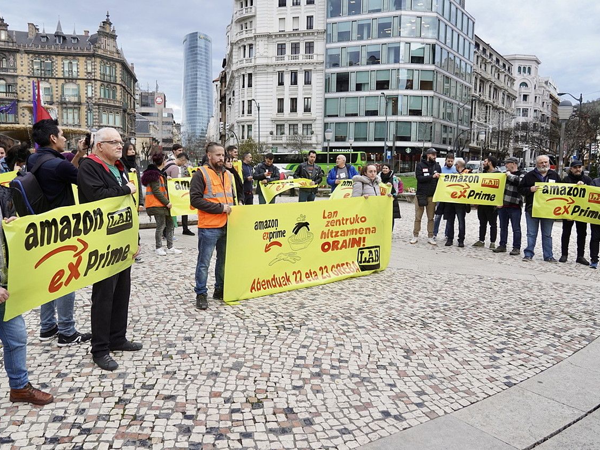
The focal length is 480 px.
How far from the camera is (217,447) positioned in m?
3.11

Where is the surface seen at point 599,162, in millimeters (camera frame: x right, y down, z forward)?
(27167, -5728, 45304)

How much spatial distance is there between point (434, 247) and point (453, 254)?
2.89 feet

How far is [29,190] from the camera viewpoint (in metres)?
4.08

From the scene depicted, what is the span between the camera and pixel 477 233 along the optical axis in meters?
13.2

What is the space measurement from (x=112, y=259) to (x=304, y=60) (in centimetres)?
6419

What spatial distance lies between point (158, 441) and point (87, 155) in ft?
9.39

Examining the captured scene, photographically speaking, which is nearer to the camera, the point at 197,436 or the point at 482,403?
the point at 197,436

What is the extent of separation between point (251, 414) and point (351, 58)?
64702 millimetres

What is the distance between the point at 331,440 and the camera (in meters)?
3.24

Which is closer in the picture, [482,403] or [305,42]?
[482,403]

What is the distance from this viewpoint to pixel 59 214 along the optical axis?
381cm

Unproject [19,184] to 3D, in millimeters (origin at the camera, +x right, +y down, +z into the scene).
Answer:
(-2414, -348, 4036)

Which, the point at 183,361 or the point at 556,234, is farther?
the point at 556,234

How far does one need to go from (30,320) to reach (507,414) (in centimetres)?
496

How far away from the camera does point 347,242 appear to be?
7712 millimetres

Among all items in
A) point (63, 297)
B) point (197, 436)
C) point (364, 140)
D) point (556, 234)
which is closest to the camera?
point (197, 436)

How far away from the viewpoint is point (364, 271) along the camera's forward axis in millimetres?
8088

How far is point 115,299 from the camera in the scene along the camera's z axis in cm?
451

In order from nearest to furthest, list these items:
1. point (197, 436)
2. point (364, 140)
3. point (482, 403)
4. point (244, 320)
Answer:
point (197, 436), point (482, 403), point (244, 320), point (364, 140)

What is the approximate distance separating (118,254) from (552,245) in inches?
404

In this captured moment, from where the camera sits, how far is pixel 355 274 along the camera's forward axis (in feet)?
26.0

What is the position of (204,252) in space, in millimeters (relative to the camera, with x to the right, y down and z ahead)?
(-1203, 347, 6006)
